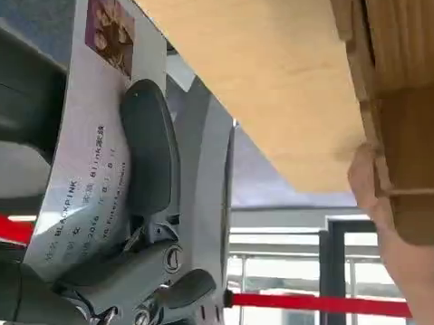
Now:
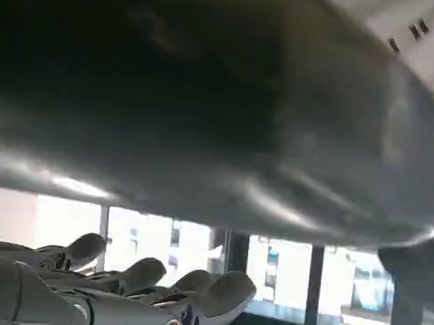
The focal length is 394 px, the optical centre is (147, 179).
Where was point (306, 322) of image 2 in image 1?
out of view
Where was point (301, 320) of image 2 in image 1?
out of view
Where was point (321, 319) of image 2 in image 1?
out of view
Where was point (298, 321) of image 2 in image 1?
out of view
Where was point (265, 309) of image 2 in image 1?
out of view
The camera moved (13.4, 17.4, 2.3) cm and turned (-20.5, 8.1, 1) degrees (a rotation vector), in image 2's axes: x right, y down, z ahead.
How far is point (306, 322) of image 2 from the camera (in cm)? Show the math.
Match in image 1: out of view, so can't triangulate
Depth by eye: about 317.5 cm
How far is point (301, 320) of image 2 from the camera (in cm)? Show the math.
Match in image 1: out of view, so can't triangulate
Depth by eye: about 321.0 cm
